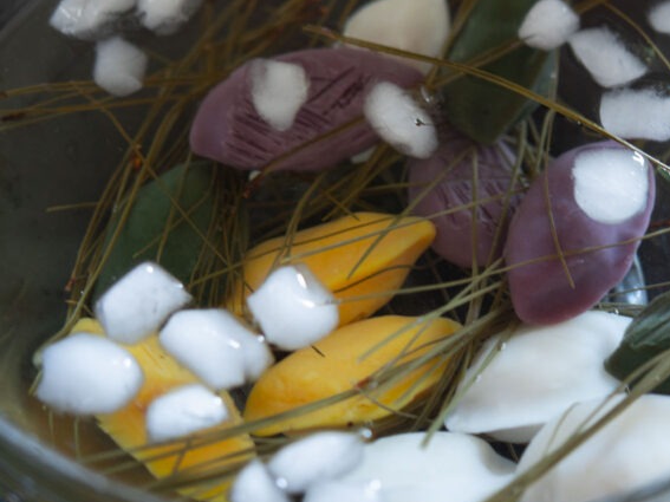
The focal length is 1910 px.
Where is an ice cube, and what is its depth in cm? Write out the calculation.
Pixel: (140, 304)
Opposite edges: (103, 326), (176, 280)
Span in the image = √((176 − 103)² + (326 − 280)²) = 86 px
Real span ≈ 2.4 cm
Depth = focal length × real span ÷ span in the image = 1910 × 2.4 ÷ 86 = 53.3 cm
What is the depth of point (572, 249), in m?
0.527
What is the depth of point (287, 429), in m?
0.513
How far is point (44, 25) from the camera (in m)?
0.605
